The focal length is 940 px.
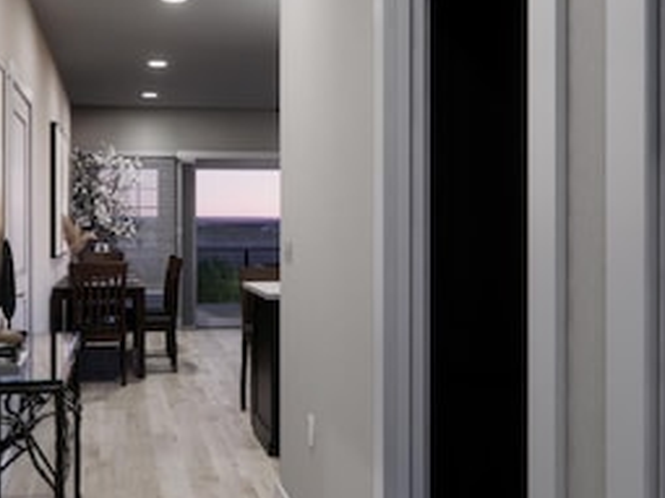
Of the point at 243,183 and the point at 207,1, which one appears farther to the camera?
the point at 243,183

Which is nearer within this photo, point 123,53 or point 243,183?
point 123,53

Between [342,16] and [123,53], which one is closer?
[342,16]

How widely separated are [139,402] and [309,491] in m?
3.18

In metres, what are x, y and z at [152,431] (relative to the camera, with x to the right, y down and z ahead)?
(-1.06, 1.06, 5.40)

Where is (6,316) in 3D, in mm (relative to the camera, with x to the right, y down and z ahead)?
(-1349, 281, 3756)

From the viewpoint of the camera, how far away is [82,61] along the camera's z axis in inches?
301

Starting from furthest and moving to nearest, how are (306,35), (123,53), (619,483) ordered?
(123,53), (306,35), (619,483)

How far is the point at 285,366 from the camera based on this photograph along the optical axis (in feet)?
12.4

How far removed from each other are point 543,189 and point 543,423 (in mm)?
374

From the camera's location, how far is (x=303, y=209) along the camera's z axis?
11.4 ft

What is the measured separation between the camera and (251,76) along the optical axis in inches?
336

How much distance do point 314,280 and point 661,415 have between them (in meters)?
2.05

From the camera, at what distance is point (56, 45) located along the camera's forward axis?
6.99m

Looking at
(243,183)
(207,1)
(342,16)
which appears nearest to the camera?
(342,16)

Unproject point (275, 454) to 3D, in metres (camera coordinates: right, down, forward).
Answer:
(-0.31, 1.06, 4.84)

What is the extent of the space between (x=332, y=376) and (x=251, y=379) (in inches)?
101

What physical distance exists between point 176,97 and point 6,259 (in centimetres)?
627

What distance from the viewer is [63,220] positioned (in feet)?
26.5

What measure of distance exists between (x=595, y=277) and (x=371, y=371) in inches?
46.7

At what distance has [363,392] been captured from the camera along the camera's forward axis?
2.62 metres

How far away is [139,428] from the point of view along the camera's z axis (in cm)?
546

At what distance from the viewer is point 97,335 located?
6.62 m
